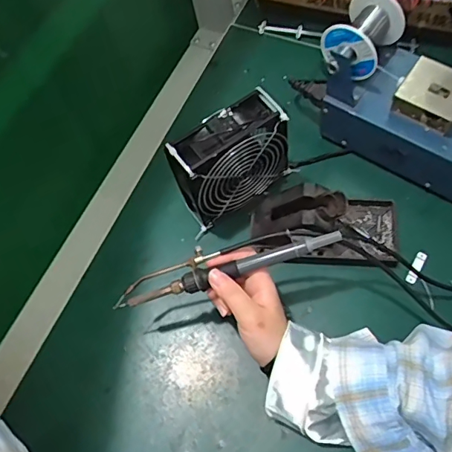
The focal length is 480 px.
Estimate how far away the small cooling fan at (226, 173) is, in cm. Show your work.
Opposite edges: (179, 190), (289, 119)
Actual span across the line of sight ~ 13.9 cm
Span in the image = sqrt((289 - 179)**2 + (190 - 119)**2) = 131 px
Distance = focal length * actual span / span in the image = 480 * 13.9 / 131 = 50.9 cm
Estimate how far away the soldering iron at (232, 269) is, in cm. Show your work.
Opposite edges: (119, 307), (332, 232)
Actual span across the line of sight ~ 20.8 cm
Span in the image = sqrt((332 - 119)**2 + (307 - 232)**2) = 226 px
Distance = focal length * actual span / span in the image = 480 * 20.8 / 226 = 44.2 cm
